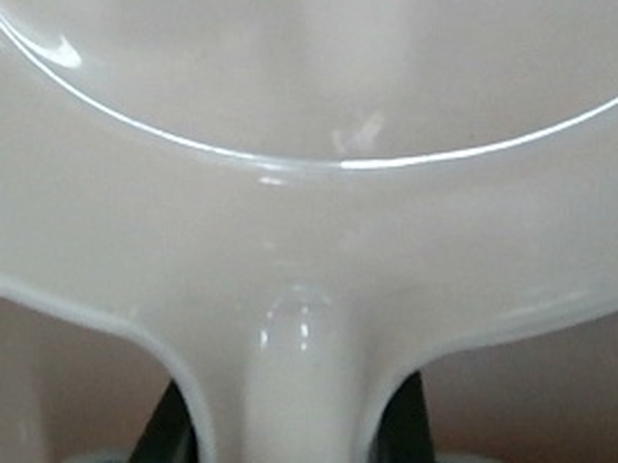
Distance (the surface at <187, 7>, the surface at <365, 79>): 4.0 cm
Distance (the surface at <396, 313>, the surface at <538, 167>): 4.4 cm
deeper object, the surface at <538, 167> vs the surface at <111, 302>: the surface at <538, 167>
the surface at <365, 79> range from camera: 17.9 cm
